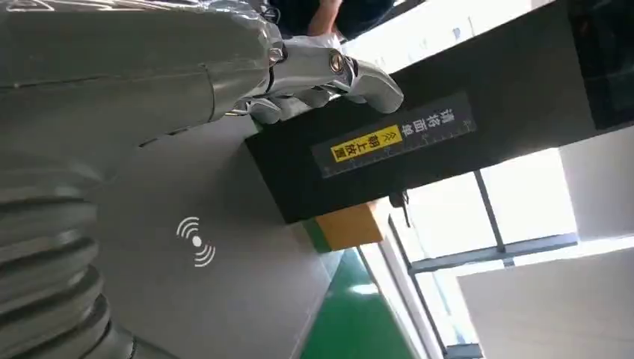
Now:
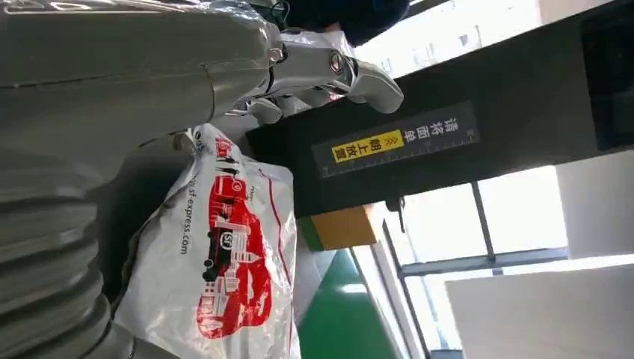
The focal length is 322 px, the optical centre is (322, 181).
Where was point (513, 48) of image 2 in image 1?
[503, 35]
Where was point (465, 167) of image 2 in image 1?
[465, 156]
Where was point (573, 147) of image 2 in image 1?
[572, 129]
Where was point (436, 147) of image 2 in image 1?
[434, 139]
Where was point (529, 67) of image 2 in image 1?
[521, 52]
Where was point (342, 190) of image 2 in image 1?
[344, 189]
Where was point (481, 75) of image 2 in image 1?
[474, 64]
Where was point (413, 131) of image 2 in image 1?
[410, 125]
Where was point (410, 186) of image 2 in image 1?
[411, 179]
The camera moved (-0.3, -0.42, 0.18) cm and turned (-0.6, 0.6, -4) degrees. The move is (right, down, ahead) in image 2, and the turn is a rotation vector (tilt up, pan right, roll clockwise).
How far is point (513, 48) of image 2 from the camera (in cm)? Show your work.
Same point in image 1: (503, 35)
Lens distortion: small
With the camera's turn undone = (503, 35) rotated by (0.6, -0.6, 4) degrees = (509, 45)
Shift in x = 509 - 513 = -4 px, too small to triangulate
Estimated depth ≈ 34.3 cm
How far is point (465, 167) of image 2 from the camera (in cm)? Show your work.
Same point in image 1: (465, 156)
Lens distortion: small
With the camera's turn undone = (465, 156) rotated by (0.6, -0.6, 4) degrees = (463, 163)
Shift in y = 163 - 167 = -4 px, too small to triangulate
Estimated depth ≈ 40.6 cm
